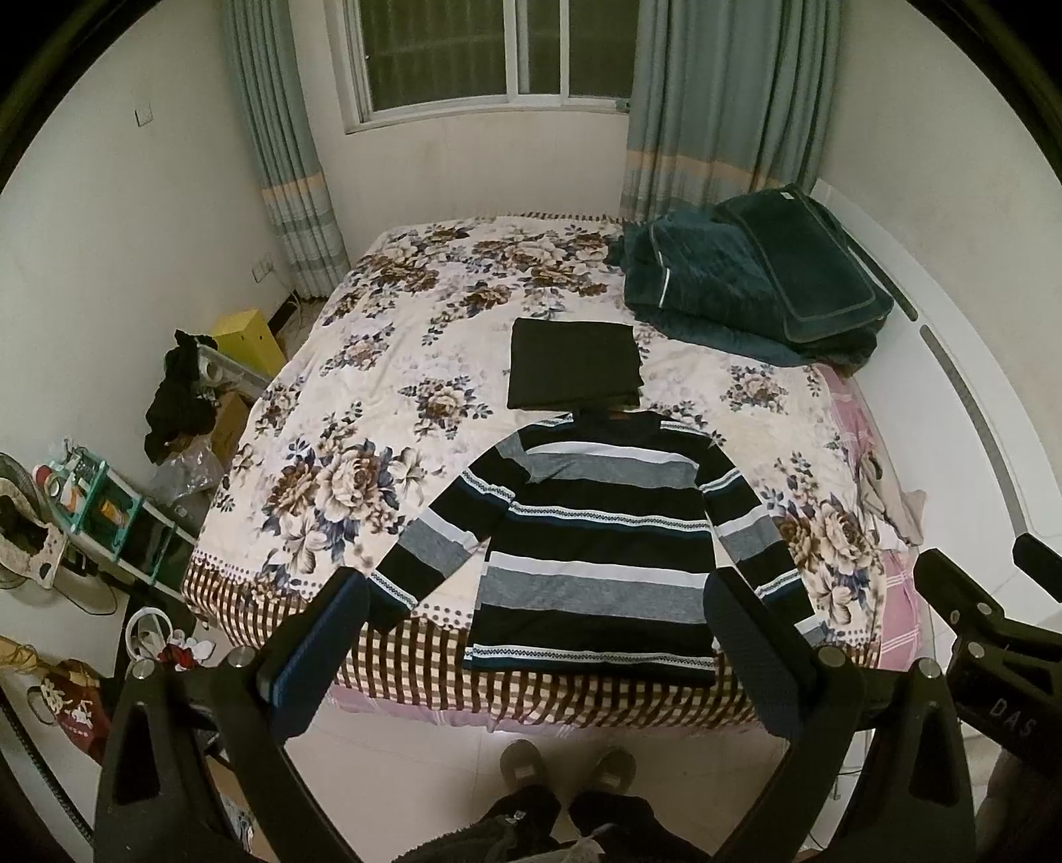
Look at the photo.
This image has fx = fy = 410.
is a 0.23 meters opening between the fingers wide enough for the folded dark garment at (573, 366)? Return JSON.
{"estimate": false}
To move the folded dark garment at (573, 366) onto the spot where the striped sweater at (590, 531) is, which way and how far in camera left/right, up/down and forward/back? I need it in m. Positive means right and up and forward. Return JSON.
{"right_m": 0.017, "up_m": -0.342, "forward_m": -0.179}
